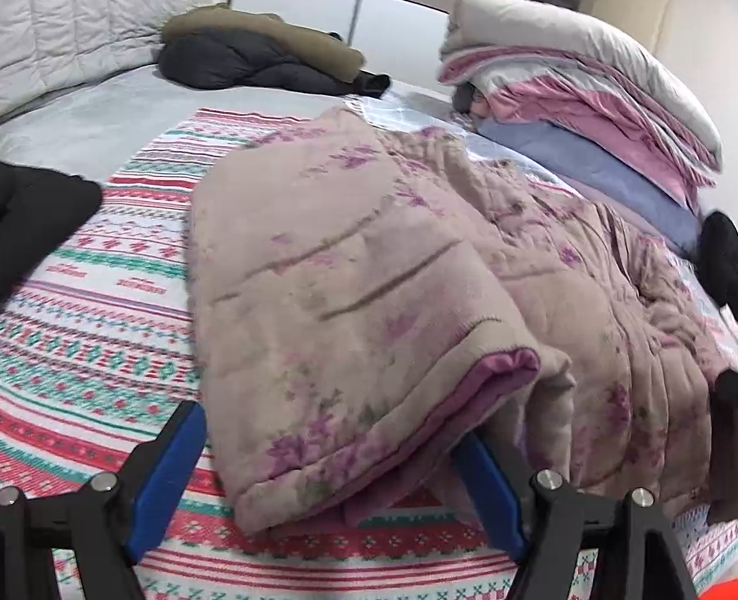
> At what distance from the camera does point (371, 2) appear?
1761 millimeters
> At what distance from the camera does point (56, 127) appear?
399 millimeters
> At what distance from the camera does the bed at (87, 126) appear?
424 millimeters
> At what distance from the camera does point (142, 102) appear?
551 millimeters
